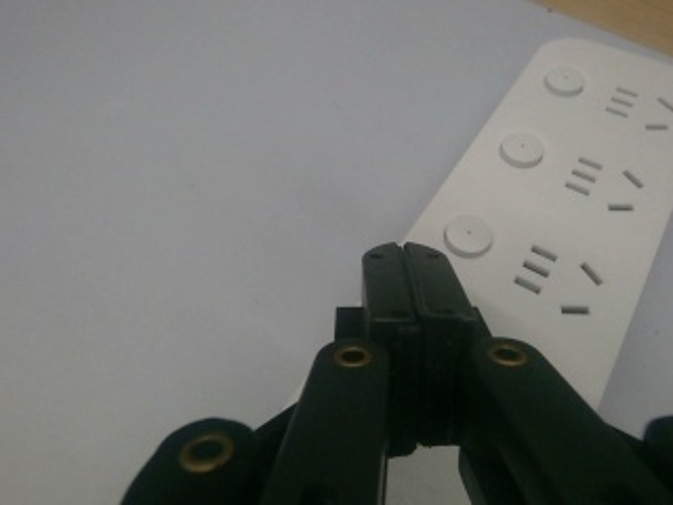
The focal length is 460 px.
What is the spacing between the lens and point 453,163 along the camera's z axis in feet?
0.670

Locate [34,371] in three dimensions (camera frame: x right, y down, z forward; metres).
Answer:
(-0.107, 0.042, 0.164)

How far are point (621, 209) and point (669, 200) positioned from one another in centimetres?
1.7

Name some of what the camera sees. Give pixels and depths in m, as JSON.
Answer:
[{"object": "power strip", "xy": [579, 198], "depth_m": 0.150}]

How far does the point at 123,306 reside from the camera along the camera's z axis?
0.176 meters

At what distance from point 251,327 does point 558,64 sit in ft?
0.538

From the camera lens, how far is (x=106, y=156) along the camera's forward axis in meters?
0.221

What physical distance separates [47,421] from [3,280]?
6.6 centimetres

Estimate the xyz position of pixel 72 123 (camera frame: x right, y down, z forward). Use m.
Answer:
(-0.135, -0.066, 0.236)

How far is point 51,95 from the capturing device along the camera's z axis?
0.249 meters

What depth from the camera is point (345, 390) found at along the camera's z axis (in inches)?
2.50

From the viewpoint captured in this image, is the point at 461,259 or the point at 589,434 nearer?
the point at 589,434

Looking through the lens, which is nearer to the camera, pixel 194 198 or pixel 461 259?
pixel 461 259

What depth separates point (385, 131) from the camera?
0.715 ft

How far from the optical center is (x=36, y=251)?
19.3 centimetres

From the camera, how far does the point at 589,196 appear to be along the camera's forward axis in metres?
0.150

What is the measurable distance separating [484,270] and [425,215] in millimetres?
27

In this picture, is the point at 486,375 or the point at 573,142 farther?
the point at 573,142
